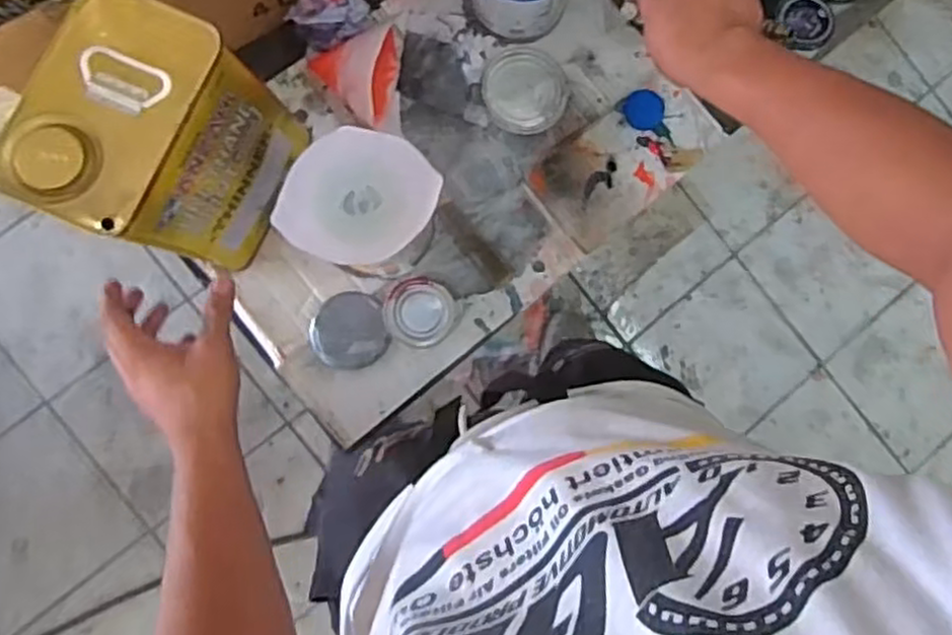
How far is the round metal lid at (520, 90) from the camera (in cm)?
80.8
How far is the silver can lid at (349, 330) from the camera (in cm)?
74.7
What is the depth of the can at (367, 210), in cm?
68.6
